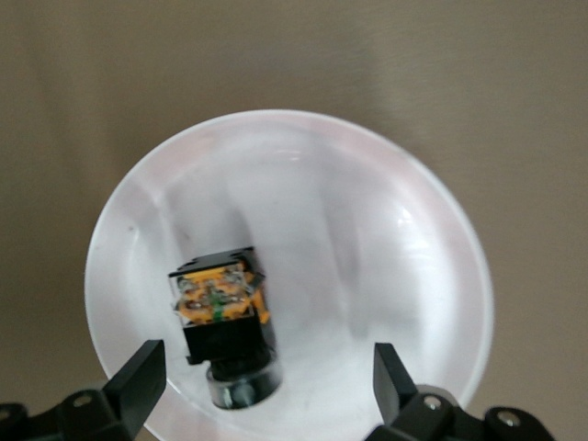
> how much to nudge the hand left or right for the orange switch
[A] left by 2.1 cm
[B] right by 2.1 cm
[A] left by 2.1 cm
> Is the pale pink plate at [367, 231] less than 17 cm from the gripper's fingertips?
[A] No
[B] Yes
[B] Yes
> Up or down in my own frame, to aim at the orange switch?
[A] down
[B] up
[B] up
